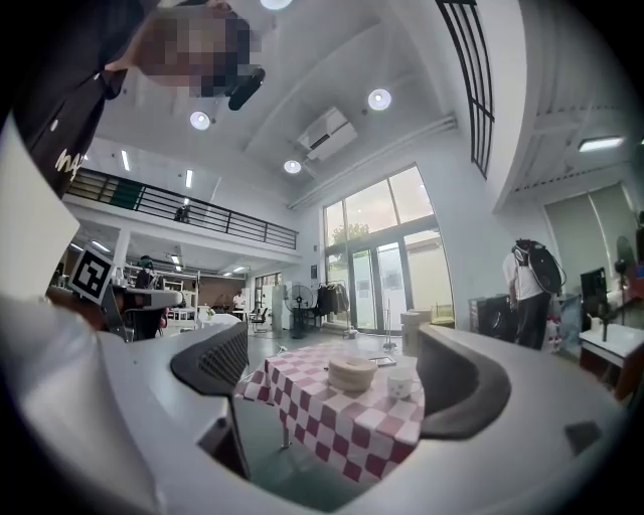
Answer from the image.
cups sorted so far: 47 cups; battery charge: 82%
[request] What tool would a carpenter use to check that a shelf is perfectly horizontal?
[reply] A spirit level
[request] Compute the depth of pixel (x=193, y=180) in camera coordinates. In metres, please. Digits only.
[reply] 3.68
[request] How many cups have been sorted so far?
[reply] 47 cups
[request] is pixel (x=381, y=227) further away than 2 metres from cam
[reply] Yep
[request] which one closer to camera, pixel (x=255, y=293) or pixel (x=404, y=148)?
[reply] pixel (x=404, y=148)
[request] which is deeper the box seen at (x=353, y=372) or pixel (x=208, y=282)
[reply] pixel (x=208, y=282)
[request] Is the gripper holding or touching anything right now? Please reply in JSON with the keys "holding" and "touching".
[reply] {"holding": null, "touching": null}
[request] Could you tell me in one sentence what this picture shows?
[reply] A fisheye view of a bright, high-ceilinged workspace with a small table under a red-and-white checkered cloth, a round beige object and a white cup on it, tall glass doors behind, and people around the room.
